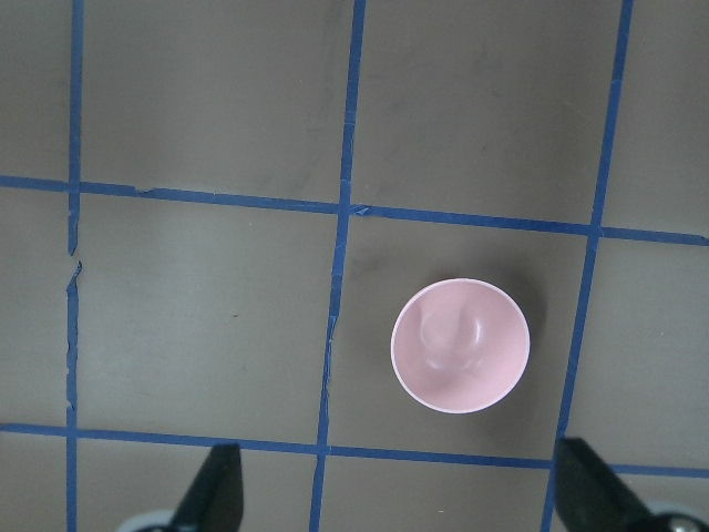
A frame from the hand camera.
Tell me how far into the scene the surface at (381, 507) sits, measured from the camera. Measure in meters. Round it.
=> 0.52 meters
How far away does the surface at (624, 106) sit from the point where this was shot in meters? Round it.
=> 0.46 meters
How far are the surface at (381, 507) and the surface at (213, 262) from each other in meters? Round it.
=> 0.30 meters
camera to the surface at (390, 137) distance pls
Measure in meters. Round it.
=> 0.46 meters
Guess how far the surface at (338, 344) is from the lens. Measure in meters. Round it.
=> 0.49 meters
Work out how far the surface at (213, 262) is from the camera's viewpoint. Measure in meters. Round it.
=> 0.48 meters
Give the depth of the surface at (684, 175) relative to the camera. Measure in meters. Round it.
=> 0.47 meters
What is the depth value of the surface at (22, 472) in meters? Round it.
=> 0.50 meters
